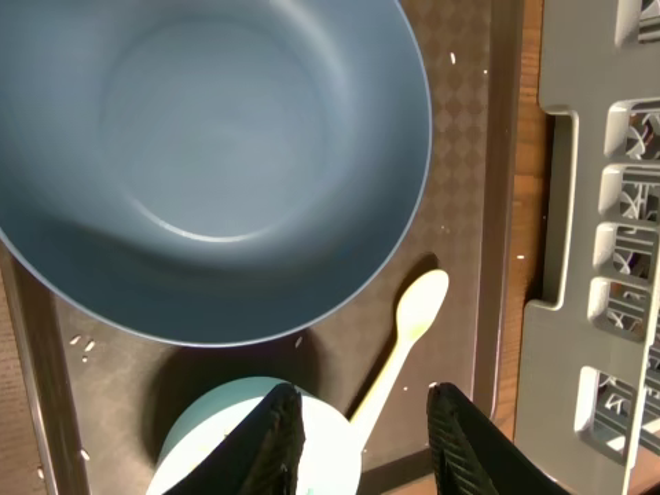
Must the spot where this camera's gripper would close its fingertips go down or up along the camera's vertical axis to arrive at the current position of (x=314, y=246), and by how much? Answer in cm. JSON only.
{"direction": "up", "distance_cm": 3.4}

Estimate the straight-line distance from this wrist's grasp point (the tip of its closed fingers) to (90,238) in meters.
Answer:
0.173

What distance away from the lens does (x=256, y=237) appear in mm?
259

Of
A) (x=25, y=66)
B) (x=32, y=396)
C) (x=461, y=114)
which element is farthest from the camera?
(x=461, y=114)

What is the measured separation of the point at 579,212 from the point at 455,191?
92mm

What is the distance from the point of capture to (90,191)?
21.9 cm

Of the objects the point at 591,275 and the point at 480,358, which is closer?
the point at 591,275

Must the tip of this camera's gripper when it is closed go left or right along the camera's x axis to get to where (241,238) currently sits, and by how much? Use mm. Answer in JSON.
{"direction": "left", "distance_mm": 55}

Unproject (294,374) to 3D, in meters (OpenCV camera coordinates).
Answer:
(-0.022, 0.082, 0.290)

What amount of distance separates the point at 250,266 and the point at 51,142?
4.31 inches

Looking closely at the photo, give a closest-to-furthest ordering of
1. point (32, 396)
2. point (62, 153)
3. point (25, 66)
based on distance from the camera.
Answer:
point (25, 66) < point (62, 153) < point (32, 396)

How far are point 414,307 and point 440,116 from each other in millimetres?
130

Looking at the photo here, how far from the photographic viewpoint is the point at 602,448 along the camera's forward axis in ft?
1.045

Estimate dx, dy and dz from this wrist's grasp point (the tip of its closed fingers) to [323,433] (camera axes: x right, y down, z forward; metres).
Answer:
(-0.009, 0.073, 0.162)

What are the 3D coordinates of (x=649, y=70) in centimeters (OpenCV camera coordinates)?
(19.2, -10.6, 25.4)

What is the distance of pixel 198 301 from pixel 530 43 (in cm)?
28.5

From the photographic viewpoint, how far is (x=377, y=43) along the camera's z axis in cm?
23.1

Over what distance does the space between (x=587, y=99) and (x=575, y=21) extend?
0.179ft

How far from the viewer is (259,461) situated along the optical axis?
0.068 m

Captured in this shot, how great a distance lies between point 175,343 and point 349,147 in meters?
0.142

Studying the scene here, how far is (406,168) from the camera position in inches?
9.66

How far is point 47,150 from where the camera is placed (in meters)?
0.202

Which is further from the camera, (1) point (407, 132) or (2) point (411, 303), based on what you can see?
(2) point (411, 303)

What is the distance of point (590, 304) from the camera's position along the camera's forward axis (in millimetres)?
310

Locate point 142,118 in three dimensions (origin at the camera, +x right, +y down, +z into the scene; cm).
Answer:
(-9.2, -6.3, 22.5)

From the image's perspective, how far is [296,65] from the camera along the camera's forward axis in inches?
9.72

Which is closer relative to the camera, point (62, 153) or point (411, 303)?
point (62, 153)
